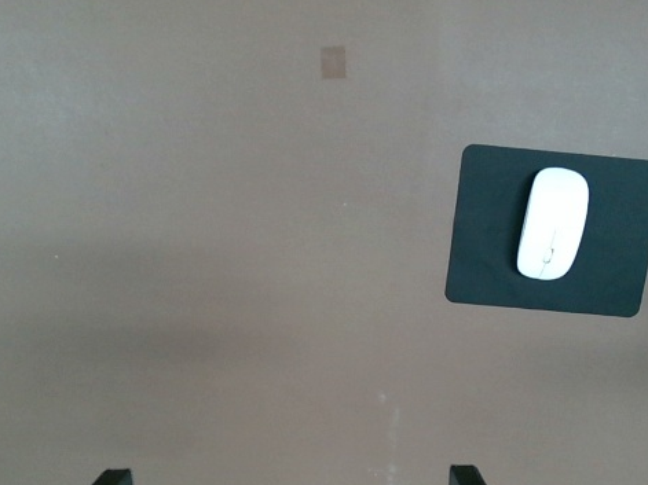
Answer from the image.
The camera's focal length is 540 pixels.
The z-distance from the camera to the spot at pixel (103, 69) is 53 cm.
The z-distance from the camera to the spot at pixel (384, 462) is 58 cm.
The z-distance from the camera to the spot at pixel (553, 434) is 58 cm.
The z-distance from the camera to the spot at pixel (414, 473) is 58 cm.
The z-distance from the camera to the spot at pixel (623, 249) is 55 cm.
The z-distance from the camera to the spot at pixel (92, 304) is 57 cm.
